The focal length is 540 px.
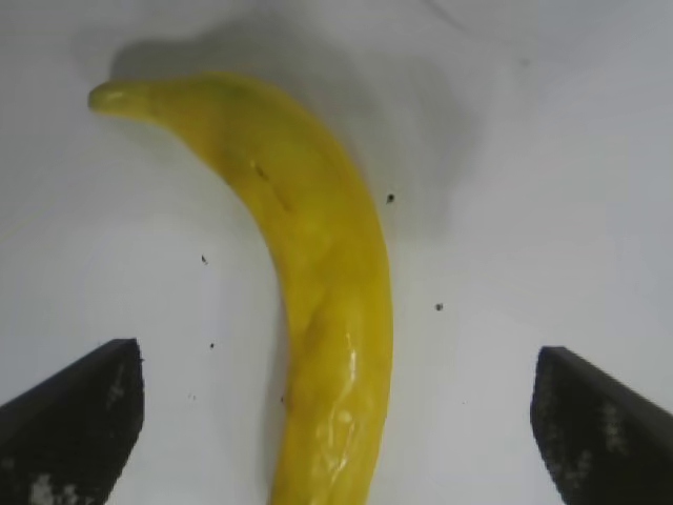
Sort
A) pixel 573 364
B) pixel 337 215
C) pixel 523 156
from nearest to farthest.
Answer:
pixel 573 364 → pixel 337 215 → pixel 523 156

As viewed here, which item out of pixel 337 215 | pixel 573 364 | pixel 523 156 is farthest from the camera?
pixel 523 156

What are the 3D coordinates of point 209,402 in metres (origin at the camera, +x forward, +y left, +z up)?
(0.205, 0.049, -0.061)

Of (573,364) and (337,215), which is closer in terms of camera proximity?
(573,364)

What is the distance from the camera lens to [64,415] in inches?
3.51

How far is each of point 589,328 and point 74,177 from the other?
196mm

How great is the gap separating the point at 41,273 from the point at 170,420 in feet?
0.238

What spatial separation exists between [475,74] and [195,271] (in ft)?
0.405

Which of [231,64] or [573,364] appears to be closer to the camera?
[573,364]

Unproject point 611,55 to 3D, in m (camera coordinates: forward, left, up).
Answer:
(0.190, -0.095, 0.065)

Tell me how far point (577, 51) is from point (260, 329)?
151 mm

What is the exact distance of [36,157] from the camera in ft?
0.640

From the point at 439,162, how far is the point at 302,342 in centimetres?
8.0

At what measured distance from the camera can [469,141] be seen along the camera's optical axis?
0.193 metres

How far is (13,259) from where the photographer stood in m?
0.199

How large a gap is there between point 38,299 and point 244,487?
105 mm

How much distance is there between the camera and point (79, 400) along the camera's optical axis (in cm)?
9.4

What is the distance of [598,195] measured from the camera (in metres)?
0.195

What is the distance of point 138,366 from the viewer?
0.394 ft

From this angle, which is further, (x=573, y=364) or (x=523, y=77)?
(x=523, y=77)

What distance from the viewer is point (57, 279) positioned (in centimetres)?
20.0

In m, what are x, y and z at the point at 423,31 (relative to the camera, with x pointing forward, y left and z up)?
(0.189, -0.029, 0.073)

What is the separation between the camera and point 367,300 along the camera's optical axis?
0.553 ft
